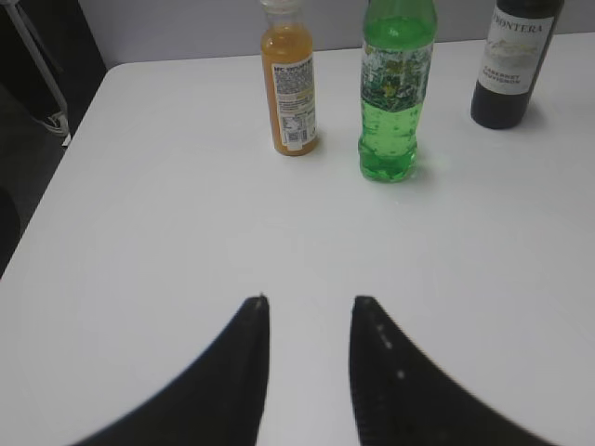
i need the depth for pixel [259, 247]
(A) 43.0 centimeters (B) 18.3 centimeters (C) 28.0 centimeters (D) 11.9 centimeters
A
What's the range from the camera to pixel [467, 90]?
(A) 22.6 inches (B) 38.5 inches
A
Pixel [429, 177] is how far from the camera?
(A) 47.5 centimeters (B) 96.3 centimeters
A
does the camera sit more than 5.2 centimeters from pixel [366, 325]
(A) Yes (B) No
A
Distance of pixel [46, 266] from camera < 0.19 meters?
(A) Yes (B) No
B
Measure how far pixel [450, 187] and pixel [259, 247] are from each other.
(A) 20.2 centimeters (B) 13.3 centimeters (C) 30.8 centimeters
A
